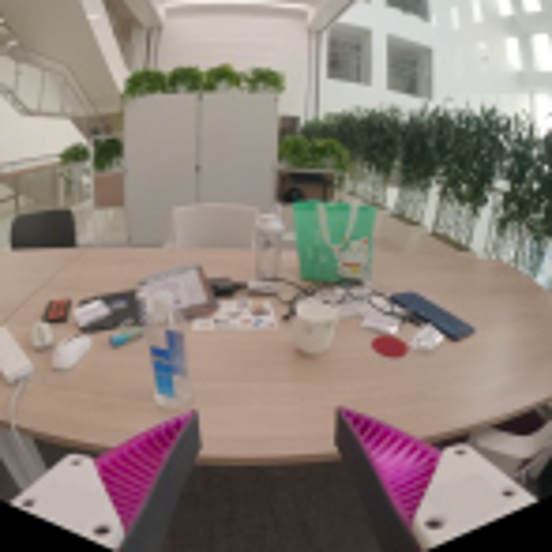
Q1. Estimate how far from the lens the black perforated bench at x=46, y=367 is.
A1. I don't see a black perforated bench.

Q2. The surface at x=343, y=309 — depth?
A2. 0.91 m.

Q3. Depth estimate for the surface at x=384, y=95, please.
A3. 6.21 m.

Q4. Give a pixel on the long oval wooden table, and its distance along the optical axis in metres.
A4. x=227, y=388, 0.59 m

